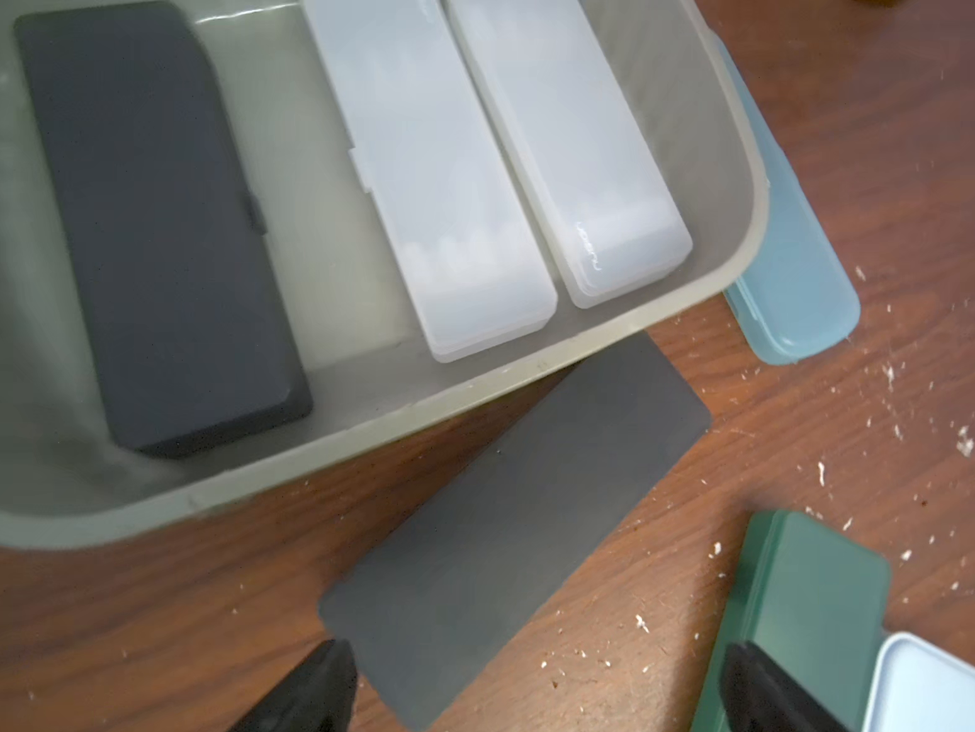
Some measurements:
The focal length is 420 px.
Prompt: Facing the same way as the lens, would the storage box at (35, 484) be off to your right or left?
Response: Left.

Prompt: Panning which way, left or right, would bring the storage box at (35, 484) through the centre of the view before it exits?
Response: Left.

